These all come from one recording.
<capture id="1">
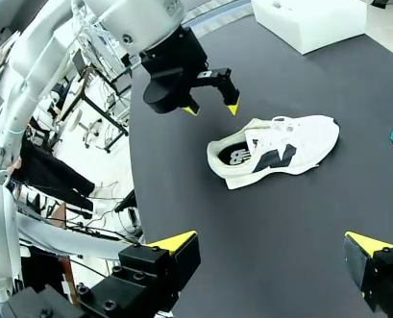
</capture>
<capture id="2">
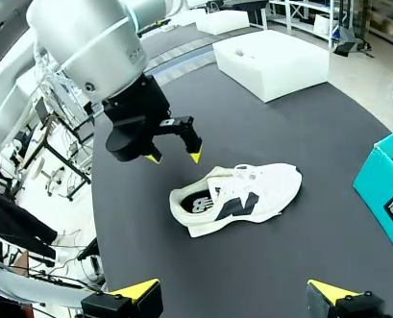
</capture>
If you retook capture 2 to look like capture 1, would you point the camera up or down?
down

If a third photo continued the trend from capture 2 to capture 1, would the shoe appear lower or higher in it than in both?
higher

